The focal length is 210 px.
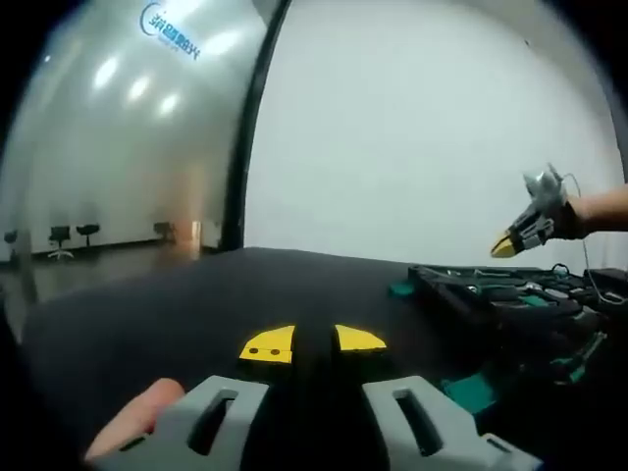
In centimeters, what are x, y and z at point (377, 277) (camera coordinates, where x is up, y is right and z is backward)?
(-8.5, 11.8, -40.1)

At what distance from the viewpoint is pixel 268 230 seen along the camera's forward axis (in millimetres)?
668

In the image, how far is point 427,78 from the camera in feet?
1.73

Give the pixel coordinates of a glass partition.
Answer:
(118, 118)

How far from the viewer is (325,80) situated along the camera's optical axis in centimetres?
59.8

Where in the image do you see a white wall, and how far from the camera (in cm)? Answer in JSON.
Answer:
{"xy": [442, 128], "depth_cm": 54.3}

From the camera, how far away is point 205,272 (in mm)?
298

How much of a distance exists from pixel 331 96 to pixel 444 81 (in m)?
0.46

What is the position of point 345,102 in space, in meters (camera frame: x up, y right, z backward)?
(0.446, 0.093, -0.594)

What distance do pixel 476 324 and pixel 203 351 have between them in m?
0.22

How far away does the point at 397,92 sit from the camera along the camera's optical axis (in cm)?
55.9

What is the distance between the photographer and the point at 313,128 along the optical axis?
0.62 m

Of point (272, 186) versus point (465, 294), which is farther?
point (272, 186)

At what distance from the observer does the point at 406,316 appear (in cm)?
21.8

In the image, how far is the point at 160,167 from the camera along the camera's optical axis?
343 mm

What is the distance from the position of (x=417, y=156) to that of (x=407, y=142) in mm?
54

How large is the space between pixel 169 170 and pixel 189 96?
199 mm

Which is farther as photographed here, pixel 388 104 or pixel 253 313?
pixel 388 104

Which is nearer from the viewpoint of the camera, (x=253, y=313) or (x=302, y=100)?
(x=253, y=313)
